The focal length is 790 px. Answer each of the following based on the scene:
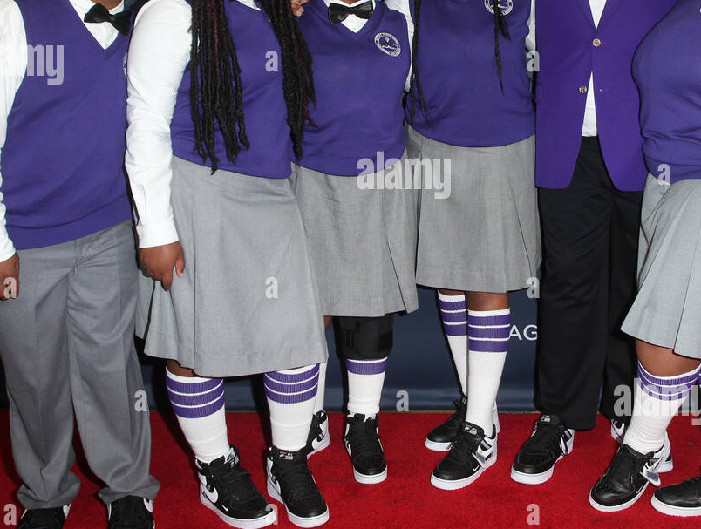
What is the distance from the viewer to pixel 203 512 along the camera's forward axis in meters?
2.40

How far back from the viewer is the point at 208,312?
2.10 metres

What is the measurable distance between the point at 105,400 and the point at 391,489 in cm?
90

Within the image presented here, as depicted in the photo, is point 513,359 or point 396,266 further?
point 513,359

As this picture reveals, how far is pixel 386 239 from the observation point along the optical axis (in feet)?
7.82

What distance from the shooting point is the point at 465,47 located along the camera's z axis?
7.39ft

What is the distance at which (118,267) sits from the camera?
2148 mm

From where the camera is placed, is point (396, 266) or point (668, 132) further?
point (396, 266)

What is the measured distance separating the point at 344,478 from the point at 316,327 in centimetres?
63

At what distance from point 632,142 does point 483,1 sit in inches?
23.8

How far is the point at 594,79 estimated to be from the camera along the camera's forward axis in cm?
225

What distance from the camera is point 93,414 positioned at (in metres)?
2.20

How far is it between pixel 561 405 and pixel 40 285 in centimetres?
165

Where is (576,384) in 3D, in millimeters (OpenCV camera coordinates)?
(755, 400, 2627)

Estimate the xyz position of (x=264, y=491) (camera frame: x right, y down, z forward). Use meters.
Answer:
(-0.26, 0.70, 2.53)

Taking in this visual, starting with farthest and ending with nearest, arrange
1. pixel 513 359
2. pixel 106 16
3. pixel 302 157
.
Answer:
pixel 513 359, pixel 302 157, pixel 106 16

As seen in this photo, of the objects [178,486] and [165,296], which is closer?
[165,296]

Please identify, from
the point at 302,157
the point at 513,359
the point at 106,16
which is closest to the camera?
the point at 106,16

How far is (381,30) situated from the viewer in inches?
90.2

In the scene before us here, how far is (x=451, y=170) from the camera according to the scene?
2355 millimetres

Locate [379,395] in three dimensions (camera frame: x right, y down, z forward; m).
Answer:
(0.10, 0.44, 2.70)

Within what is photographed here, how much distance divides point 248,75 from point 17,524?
138 centimetres

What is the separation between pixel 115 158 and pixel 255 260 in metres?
0.44
